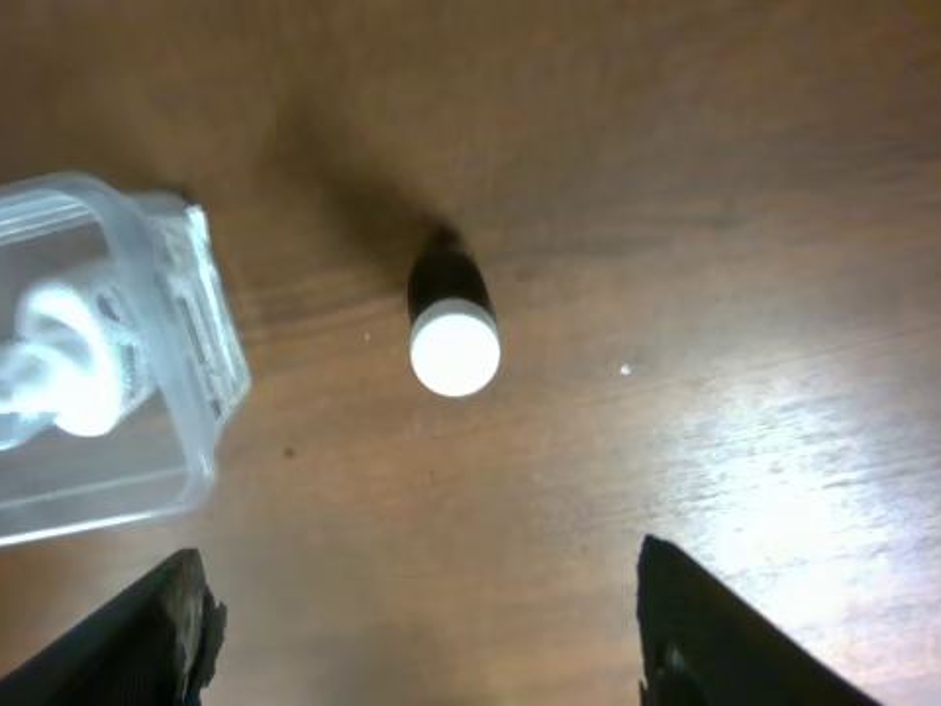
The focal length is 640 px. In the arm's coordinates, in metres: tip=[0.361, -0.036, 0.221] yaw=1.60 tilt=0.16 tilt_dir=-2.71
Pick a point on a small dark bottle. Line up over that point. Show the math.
Small dark bottle: pixel (455, 346)
Spot straight below the gripper: (421, 357)
Error right in the image ≈ 0.011 m
Error up in the image ≈ 0.005 m
Image right, in the arm's axes = (cos(yaw), sin(yaw)) = (cos(1.60), sin(1.60)) = (-0.029, 1.000)
Image up, in the arm's axes = (-sin(yaw), cos(yaw)) = (-1.000, -0.029)
Move = error right × image right + error up × image up = 0.011 × (-0.029, 1.000) + 0.005 × (-1.000, -0.029) = (-0.005, 0.011) m
Goal = tip + move = (0.361, -0.036) + (-0.005, 0.011) = (0.356, -0.025) m
Length of the move = √((-0.005)² + 0.011²) = 0.012 m
Lined up before the move (within 0.02 m)? 0.012 < 0.02, so yes
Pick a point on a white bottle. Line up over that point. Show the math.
White bottle: pixel (63, 379)
Spot straight below the gripper: (421, 357)
Error right in the image ≈ -0.123 m
Error up in the image ≈ -0.010 m
Image right, in the arm's axes = (cos(yaw), sin(yaw)) = (cos(1.60), sin(1.60)) = (-0.029, 1.000)
Image up, in the arm's axes = (-sin(yaw), cos(yaw)) = (-1.000, -0.029)
Move = error right × image right + error up × image up = -0.123 × (-0.029, 1.000) + (-0.010) × (-1.000, -0.029) = (0.014, -0.123) m
Goal = tip + move = (0.361, -0.036) + (0.014, -0.123) = (0.375, -0.159) m
Length of the move = √(0.014² + (-0.123)²) = 0.124 m
Lined up before the move (within 0.02 m)? 0.124 ≥ 0.02, so no
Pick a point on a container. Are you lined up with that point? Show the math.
Container: pixel (12, 373)
Spot straight below the gripper: (421, 357)
Error right in the image ≈ -0.138 m
Error up in the image ≈ -0.007 m
Image right, in the arm's axes = (cos(yaw), sin(yaw)) = (cos(1.60), sin(1.60)) = (-0.029, 1.000)
Image up, in the arm's axes = (-sin(yaw), cos(yaw)) = (-1.000, -0.029)
Move = error right × image right + error up × image up = -0.138 × (-0.029, 1.000) + (-0.007) × (-1.000, -0.029) = (0.011, -0.138) m
Goal = tip + move = (0.361, -0.036) + (0.011, -0.138) = (0.372, -0.174) m
Length of the move = √(0.011² + (-0.138)²) = 0.138 m
Lined up (within 0.02 m)? 0.138 ≥ 0.02, so no
